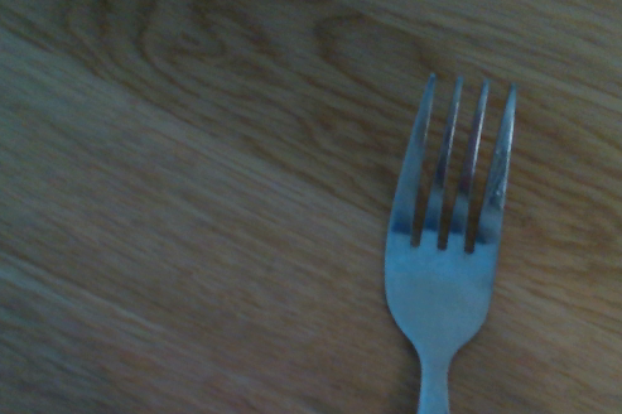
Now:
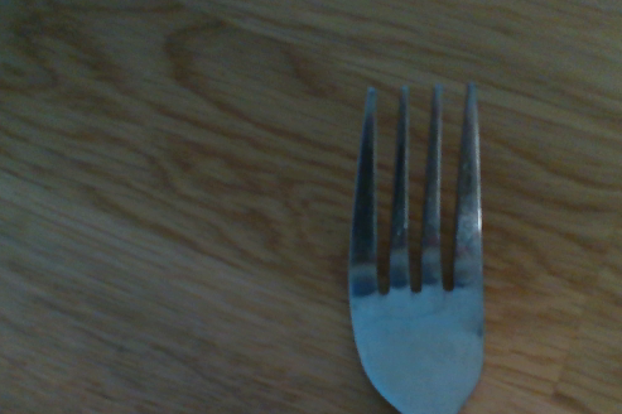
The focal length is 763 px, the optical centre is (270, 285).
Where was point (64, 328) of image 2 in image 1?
[224, 248]
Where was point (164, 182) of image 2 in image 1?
[310, 138]
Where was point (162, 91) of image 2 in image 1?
[311, 65]
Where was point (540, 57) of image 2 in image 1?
[621, 64]
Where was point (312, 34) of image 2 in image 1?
[437, 30]
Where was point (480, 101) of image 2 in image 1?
[570, 94]
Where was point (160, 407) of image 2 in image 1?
[301, 317]
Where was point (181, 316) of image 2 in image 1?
[320, 246]
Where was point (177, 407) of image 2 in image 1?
[314, 318]
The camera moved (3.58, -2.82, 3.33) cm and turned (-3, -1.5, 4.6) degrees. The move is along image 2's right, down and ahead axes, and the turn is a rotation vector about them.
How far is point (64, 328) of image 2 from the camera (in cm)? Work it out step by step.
Same point in image 1: (224, 248)
Lens distortion: small
Corrected for the turn = (224, 248) rotated by (3, 1.5, -4.6) degrees = (239, 211)
Parallax in x = 239 - 64 = 175 px
Pixels from centre = 239 - 270 = -31 px
Depth = (focal length · move right - pixels from centre · move ahead) / parallax = (763 · 3.58 - (-31) · 3.33) / 175 = (2731.54 - (-103.23)) / 175 = 2834.77 / 175 = 16.2 cm
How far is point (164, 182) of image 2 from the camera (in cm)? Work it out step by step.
Same point in image 1: (310, 138)
Lens distortion: small
Corrected for the turn = (310, 138) rotated by (3, 1.5, -4.6) degrees = (317, 92)
Parallax in x = 317 - 164 = 153 px
Pixels from centre = 317 - 270 = 47 px
Depth = (focal length · move right - pixels from centre · move ahead) / parallax = (763 · 3.58 - 47 · 3.33) / 153 = (2731.54 - 156.51) / 153 = 2575.03 / 153 = 16.8 cm
